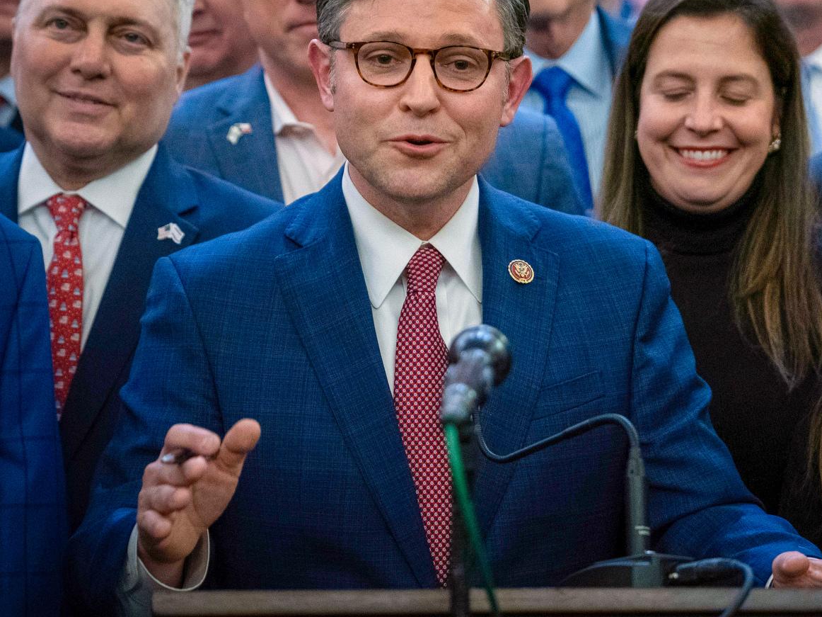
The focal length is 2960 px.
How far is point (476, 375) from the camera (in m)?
3.54
